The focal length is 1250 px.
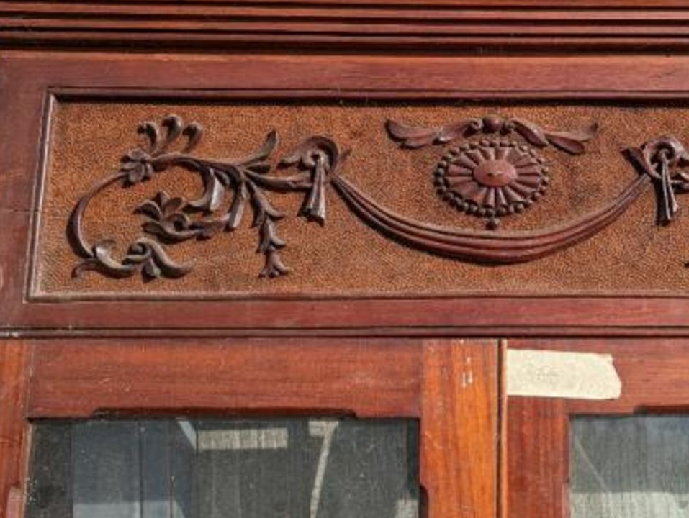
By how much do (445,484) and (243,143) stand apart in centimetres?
41

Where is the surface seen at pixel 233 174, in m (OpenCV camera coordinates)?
(-0.12, -0.09, 1.33)

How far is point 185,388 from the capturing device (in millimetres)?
1271

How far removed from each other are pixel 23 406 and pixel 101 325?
107mm

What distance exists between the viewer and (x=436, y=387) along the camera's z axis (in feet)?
4.08

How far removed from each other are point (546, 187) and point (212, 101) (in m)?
0.37

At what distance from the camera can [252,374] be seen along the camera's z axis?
127 centimetres

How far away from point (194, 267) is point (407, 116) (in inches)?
10.7

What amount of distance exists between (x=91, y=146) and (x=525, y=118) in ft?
1.51

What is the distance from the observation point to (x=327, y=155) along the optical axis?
4.32 feet

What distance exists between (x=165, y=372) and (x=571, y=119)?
490 mm

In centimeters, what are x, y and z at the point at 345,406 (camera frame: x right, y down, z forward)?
(0, 15, 125)

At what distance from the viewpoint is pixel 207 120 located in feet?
4.39

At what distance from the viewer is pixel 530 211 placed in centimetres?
129

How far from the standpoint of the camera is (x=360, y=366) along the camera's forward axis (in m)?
1.26

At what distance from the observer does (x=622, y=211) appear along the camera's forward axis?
1.28 meters

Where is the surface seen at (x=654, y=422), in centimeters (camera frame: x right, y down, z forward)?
(31, 17, 125)

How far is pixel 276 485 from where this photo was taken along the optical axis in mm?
1303
